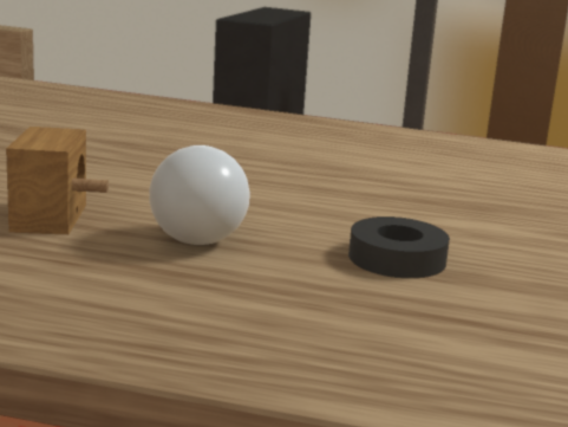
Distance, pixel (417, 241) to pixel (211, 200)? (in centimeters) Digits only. 13.8
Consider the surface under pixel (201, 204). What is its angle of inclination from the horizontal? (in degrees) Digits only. 82
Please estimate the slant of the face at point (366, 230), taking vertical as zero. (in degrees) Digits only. 90
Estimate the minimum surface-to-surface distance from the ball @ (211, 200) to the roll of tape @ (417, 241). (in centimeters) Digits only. 7.1
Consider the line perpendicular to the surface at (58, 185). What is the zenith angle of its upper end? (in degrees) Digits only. 90
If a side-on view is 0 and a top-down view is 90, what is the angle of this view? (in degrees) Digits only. 19
